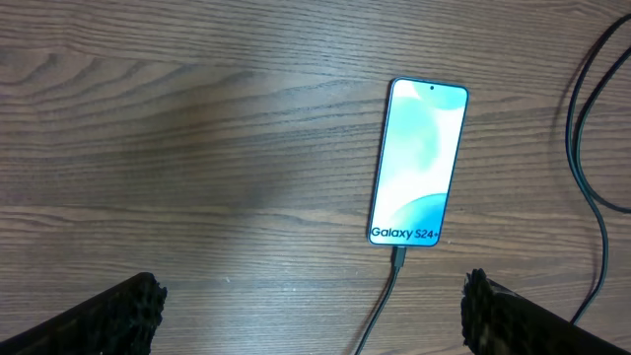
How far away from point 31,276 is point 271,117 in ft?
0.822

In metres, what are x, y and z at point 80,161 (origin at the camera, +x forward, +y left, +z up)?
(0.262, 0.195, 0.014)

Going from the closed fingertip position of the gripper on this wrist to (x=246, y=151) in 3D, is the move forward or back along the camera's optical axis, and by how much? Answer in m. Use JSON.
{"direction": "forward", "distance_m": 0.186}

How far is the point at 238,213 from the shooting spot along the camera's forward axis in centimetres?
29.3

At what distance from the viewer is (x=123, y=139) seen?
0.863 ft

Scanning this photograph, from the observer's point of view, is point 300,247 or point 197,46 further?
point 300,247

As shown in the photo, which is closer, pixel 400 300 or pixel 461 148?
pixel 461 148

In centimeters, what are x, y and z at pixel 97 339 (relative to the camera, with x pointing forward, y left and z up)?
(7.0, 4.9, -3.6)

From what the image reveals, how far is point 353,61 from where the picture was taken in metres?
0.278

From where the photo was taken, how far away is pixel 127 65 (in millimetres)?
252

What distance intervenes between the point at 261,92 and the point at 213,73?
42mm

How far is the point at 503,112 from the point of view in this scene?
0.312 meters

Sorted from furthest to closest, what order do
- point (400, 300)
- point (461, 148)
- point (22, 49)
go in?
point (400, 300)
point (461, 148)
point (22, 49)

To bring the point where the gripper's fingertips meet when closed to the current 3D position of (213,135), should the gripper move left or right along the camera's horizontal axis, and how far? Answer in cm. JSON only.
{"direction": "left", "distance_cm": 8.7}

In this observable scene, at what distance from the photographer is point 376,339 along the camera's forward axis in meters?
0.349

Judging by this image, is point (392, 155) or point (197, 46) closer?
point (197, 46)

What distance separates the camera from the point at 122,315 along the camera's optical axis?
0.257 feet

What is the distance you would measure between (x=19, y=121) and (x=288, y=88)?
0.699 ft

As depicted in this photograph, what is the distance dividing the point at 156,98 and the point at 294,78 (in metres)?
0.114

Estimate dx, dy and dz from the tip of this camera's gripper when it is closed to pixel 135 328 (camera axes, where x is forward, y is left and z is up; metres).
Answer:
(-0.011, 0.047, -0.006)

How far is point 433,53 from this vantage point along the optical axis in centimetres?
28.8

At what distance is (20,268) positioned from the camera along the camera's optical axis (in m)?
0.273

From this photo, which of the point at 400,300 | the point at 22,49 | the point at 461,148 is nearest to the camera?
the point at 22,49

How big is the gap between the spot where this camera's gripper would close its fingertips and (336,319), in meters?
0.266

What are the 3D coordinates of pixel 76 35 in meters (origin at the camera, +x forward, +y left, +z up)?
(0.242, 0.183, 0.109)

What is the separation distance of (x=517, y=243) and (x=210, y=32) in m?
0.372

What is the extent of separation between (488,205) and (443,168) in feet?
0.249
